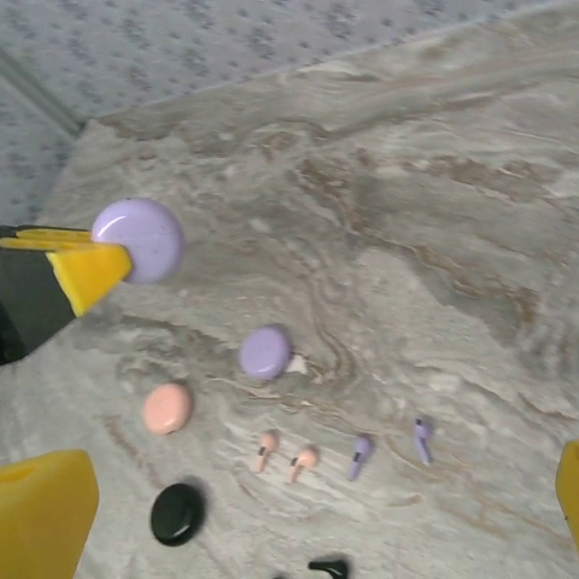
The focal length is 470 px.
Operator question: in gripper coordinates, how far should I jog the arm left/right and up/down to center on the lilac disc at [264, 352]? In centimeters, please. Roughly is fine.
5 centimeters left; 16 centimeters down
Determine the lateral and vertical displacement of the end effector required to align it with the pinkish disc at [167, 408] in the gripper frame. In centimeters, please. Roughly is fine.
15 centimeters left; 22 centimeters down
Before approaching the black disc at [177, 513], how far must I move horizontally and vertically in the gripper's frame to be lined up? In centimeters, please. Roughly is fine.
12 centimeters left; 26 centimeters down
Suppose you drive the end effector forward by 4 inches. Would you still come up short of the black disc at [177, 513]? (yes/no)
yes
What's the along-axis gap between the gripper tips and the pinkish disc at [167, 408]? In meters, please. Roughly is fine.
~0.28 meters
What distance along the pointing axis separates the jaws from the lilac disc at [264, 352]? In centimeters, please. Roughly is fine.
~29 centimeters
